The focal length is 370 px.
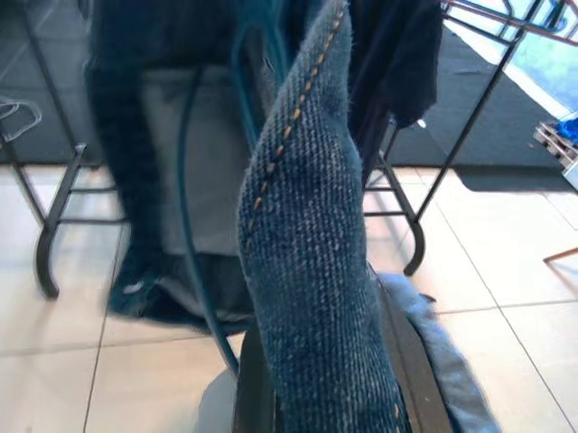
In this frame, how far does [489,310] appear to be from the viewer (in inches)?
42.36

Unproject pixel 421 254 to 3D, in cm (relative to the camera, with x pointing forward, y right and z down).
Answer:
(107.8, 39.2, 13.3)

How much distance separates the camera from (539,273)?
121.0cm

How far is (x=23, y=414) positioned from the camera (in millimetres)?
694

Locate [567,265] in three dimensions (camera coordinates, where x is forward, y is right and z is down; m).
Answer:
(1.248, 0.955, 0.192)

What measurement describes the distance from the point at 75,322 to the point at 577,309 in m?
1.396

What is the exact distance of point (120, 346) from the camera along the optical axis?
2.618 feet

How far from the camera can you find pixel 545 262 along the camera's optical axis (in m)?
1.247

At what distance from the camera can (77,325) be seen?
80.4cm

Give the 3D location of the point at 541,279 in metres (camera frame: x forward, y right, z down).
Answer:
(1.195, 0.829, 0.229)

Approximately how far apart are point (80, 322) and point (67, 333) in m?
0.032

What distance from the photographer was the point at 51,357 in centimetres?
75.8

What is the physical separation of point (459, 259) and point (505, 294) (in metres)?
0.165

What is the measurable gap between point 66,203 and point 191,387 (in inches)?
22.21

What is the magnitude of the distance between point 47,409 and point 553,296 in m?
1.377

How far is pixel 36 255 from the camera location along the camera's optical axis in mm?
821

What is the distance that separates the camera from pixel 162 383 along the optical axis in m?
0.774

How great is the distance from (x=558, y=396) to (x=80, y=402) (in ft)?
3.668
